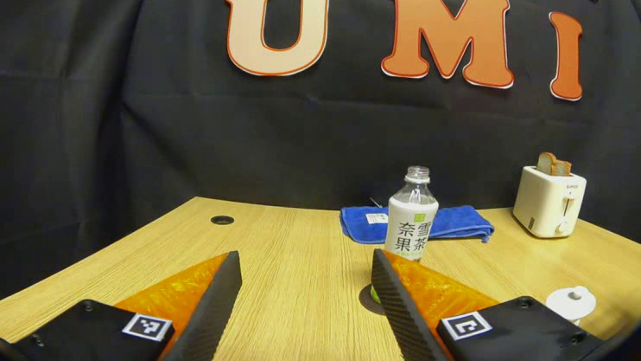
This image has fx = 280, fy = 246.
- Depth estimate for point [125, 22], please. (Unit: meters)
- 0.577 meters
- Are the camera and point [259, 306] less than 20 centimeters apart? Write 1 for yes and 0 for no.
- 0
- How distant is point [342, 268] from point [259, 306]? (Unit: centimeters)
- 17.2 centimeters
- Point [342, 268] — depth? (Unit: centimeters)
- 46.8 centimeters
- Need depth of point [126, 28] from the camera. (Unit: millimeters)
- 592 millimeters
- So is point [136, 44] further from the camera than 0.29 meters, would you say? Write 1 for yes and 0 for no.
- 1
